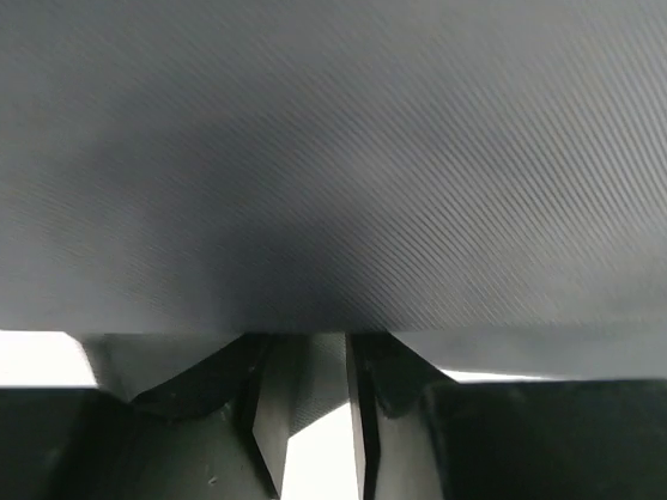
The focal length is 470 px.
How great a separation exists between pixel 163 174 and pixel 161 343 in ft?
0.198

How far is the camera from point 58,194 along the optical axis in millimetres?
112

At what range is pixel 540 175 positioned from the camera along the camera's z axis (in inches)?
4.11

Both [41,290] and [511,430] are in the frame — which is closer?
[511,430]

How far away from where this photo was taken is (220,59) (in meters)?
0.093

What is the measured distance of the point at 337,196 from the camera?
0.354 ft

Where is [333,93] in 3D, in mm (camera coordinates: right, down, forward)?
(0, -32, 96)

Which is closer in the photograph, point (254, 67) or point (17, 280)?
point (254, 67)

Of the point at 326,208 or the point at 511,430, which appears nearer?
the point at 511,430

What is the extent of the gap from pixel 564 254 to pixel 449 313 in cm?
3.3

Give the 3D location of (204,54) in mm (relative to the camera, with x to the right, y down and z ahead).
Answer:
(-26, -39, 93)

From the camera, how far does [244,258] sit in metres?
0.119

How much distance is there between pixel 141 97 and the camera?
3.88 inches

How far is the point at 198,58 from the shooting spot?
0.093m

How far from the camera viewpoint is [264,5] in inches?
3.44

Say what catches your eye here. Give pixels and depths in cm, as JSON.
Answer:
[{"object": "grey cloth", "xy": [334, 138], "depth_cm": 10.1}]

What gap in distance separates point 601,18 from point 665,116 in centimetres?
2.6

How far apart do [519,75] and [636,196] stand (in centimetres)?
4.2
